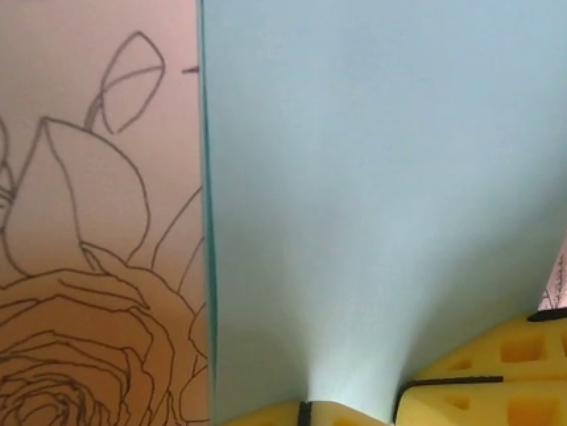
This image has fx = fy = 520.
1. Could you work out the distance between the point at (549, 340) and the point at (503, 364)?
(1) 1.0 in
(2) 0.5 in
(2) 0.5 in
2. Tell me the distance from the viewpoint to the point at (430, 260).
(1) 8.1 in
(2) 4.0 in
(2) 4.0 in
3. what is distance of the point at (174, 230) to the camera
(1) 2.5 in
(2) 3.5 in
(1) 2.5 in
